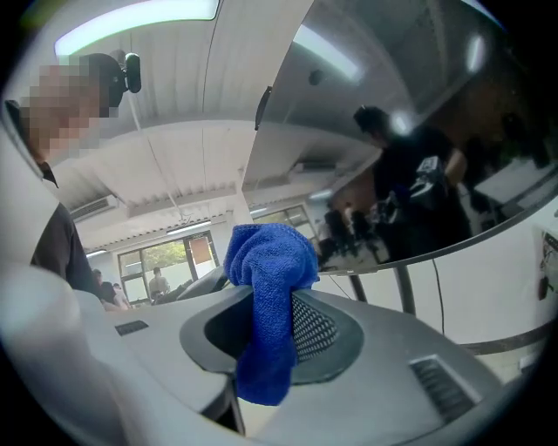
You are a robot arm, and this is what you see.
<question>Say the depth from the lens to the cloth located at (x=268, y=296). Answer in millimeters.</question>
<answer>90mm</answer>
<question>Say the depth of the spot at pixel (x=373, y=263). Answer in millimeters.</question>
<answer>255mm</answer>
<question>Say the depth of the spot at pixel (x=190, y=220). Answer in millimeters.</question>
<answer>3292mm</answer>
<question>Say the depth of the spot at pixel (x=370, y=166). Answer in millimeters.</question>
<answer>218mm</answer>
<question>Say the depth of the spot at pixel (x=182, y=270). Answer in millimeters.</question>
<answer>3291mm</answer>
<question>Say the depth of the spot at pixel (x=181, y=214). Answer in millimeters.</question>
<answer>2756mm</answer>
